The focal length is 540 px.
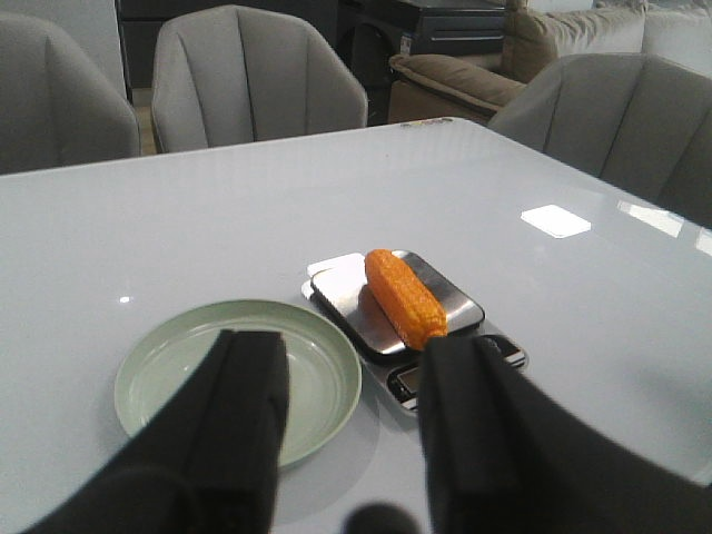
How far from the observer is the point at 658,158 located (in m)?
1.13

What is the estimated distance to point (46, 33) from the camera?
0.99 m

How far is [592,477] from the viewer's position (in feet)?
0.22

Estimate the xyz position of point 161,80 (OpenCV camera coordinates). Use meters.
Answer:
(-0.381, -0.316, 1.073)

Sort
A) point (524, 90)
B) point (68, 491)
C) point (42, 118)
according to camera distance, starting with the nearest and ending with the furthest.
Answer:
point (68, 491), point (42, 118), point (524, 90)

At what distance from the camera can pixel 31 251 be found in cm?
62.6

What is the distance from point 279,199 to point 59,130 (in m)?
0.51

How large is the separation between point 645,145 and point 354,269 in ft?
2.83

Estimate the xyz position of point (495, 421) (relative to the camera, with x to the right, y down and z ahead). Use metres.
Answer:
(0.022, 0.028, 0.087)

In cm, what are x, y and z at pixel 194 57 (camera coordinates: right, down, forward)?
(-33.5, -38.1, 113.0)

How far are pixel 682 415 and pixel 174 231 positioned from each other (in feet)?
1.91

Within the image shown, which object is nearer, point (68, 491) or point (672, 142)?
point (68, 491)

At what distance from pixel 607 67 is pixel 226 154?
808 millimetres

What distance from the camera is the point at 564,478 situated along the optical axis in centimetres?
6.7

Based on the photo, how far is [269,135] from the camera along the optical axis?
127.1 cm

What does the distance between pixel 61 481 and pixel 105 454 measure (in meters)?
0.03

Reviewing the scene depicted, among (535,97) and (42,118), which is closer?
(42,118)

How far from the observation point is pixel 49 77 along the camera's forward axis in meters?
0.98

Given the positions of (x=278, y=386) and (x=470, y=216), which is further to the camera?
(x=470, y=216)

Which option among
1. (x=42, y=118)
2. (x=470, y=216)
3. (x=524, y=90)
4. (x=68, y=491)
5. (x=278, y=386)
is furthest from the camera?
(x=524, y=90)

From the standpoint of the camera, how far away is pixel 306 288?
56.9 cm

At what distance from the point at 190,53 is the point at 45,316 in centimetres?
75.0

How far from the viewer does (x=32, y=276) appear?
588mm
